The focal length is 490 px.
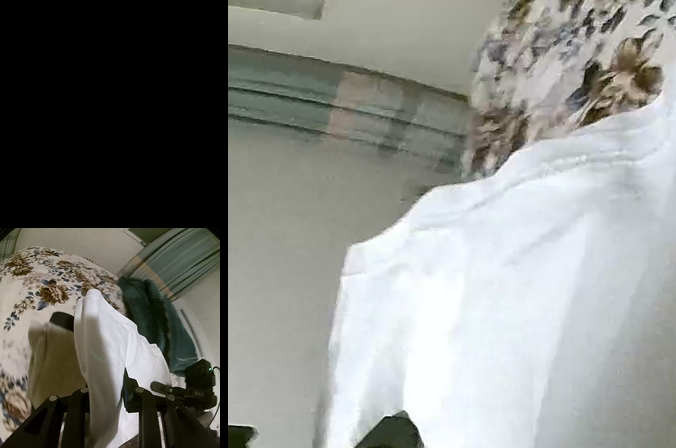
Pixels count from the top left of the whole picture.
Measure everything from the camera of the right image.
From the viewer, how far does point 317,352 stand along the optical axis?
1.698 metres

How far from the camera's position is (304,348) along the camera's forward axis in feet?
5.546

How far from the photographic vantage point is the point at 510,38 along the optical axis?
95.8cm

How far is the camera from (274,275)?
5.745ft

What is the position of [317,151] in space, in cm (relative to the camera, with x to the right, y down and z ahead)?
(-56.1, -31.9, 198.8)

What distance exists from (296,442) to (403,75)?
1.352 m

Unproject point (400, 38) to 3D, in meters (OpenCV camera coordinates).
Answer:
(-0.201, -0.640, 1.591)

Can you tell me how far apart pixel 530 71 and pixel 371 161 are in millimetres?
1319

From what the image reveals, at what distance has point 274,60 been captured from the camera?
5.416ft

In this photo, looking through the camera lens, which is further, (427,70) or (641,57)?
(427,70)

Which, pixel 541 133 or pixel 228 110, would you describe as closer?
pixel 541 133

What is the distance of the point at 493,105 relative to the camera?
934 millimetres

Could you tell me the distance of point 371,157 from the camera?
1984 millimetres

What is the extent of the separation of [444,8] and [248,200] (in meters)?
1.000

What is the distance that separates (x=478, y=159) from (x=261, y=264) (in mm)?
1152

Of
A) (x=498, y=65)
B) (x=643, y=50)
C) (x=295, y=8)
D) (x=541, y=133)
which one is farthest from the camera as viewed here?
(x=295, y=8)

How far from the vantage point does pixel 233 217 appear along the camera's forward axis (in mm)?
1773

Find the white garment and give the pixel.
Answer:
(620, 319)
